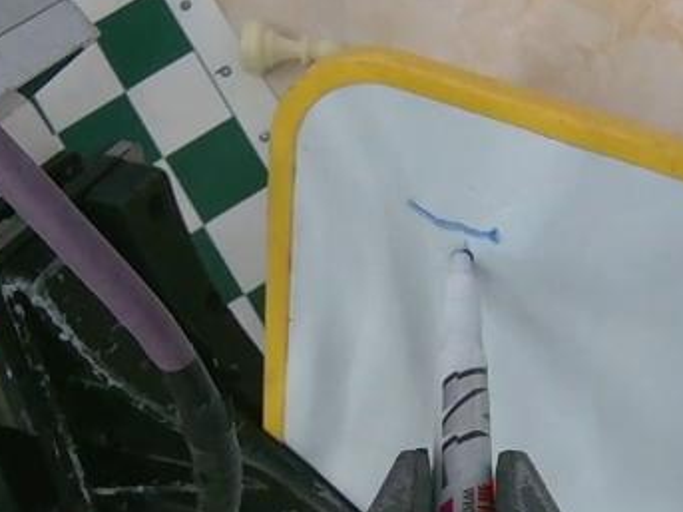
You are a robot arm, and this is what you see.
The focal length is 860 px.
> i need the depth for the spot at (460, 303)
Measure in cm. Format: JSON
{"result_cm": 16.3}
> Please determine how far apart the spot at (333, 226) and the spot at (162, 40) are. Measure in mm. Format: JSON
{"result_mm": 265}
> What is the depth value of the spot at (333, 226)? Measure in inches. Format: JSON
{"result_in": 7.6}
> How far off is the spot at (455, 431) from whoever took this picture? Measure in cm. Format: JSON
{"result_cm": 13.1}
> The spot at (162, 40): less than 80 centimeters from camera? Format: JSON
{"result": true}
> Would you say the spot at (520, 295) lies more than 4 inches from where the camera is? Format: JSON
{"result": true}
